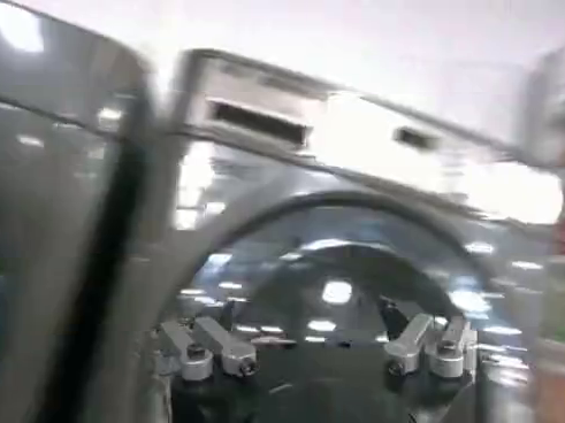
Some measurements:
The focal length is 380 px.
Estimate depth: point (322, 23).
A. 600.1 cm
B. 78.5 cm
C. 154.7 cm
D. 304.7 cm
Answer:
C
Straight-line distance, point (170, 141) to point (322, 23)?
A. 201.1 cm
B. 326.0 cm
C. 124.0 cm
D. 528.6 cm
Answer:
C
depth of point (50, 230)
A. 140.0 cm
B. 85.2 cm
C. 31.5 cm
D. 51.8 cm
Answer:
D
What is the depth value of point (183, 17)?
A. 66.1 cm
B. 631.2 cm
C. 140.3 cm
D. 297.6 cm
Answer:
C
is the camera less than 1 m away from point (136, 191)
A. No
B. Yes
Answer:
B
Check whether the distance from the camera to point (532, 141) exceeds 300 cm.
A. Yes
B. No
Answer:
B
